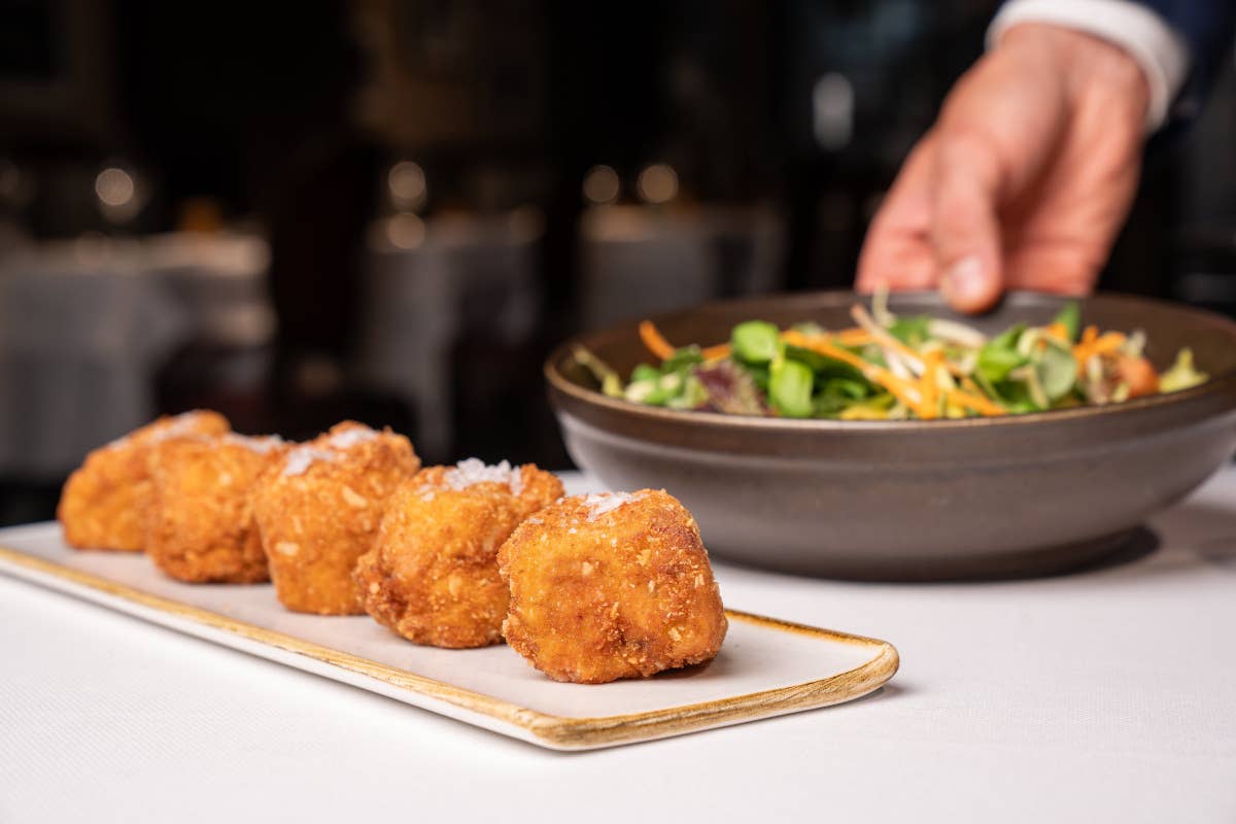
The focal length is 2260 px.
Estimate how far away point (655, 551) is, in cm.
47.1
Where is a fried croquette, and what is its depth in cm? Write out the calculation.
Pixel: (612, 588)
Edge pixels: (503, 576), (718, 595)
Size in pixels = sqrt((718 - 503)^2 + (595 - 576)^2) = 216 px
True size: about 4.5 cm
Depth = focal length * true size / size in pixels = 2260 * 4.5 / 216 = 47.1 cm
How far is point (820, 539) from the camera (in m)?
0.549
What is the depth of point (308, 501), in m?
0.538
